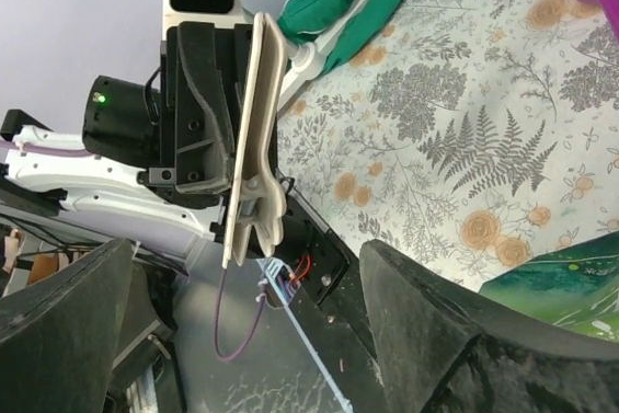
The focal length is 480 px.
- left/right shift for the green bag @ (617, 288): right 6.8 inches
- the green bag @ (617, 288) approach depth from the gripper tips: 0.8 inches
